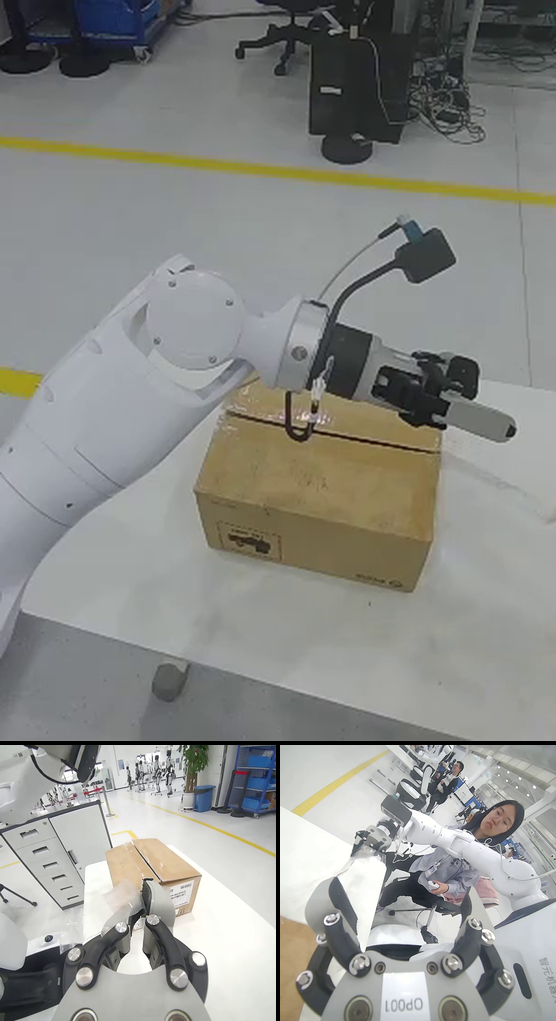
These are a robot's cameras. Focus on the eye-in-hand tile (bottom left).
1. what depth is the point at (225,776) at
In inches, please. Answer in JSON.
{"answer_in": 95.7}
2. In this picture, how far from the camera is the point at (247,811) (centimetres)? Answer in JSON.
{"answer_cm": 258.0}
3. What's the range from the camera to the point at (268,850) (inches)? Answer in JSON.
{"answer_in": 65.9}
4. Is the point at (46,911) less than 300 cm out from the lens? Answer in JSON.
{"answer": true}
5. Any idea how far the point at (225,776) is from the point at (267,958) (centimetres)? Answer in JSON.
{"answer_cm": 344.2}
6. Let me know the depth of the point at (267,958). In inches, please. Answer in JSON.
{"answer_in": 12.2}
